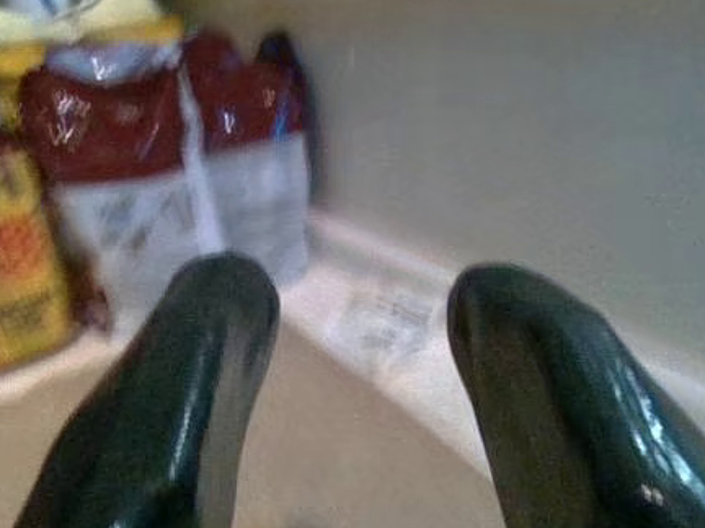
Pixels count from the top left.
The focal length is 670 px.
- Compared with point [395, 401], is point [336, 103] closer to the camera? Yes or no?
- no
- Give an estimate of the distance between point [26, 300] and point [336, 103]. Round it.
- 0.21 m
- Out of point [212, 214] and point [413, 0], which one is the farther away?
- point [212, 214]
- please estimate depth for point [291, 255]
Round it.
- 0.43 m
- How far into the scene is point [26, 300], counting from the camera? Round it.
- 0.36 m
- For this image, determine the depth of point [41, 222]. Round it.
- 0.36 m
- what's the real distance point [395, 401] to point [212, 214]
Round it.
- 0.16 m
